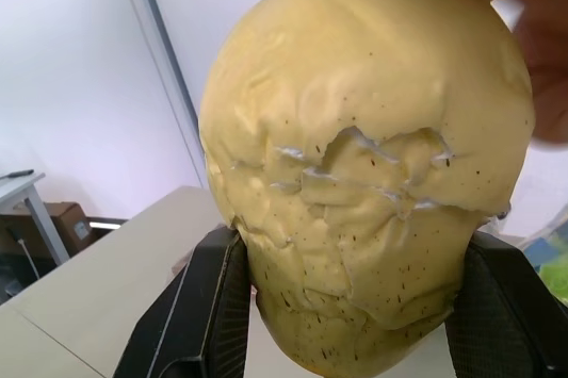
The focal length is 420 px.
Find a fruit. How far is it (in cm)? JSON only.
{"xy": [364, 168], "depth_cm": 6.5}
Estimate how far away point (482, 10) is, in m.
0.069
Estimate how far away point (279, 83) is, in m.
0.068
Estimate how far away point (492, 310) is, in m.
0.067
